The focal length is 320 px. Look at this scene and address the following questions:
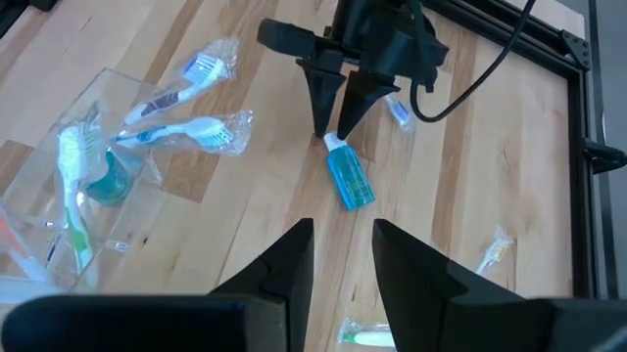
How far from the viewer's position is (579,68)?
1.763 ft

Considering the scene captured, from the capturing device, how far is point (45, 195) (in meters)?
0.28

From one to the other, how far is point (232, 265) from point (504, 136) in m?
0.42

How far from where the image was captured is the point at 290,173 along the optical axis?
0.35m

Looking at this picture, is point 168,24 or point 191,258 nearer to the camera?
point 191,258

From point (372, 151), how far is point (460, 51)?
24.6cm

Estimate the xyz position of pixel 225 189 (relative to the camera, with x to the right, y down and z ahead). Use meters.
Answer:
(-0.090, 0.013, 0.329)

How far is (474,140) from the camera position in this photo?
44.8cm

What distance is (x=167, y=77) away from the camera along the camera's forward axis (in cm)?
34.3

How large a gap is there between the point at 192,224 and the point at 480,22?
0.52m

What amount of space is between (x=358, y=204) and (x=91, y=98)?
29.4 centimetres

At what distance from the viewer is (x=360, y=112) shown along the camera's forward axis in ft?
1.07

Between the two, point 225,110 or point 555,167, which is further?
point 555,167

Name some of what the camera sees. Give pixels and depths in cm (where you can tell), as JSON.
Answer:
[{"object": "clear organiser", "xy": [39, 184]}, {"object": "short teal bottle", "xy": [350, 181], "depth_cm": 35.2}]

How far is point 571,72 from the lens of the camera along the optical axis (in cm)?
53.9

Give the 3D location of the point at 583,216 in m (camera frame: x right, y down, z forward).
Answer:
(0.384, 0.057, 0.449)

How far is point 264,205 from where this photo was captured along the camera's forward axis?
336mm

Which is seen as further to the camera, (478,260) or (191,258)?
(478,260)
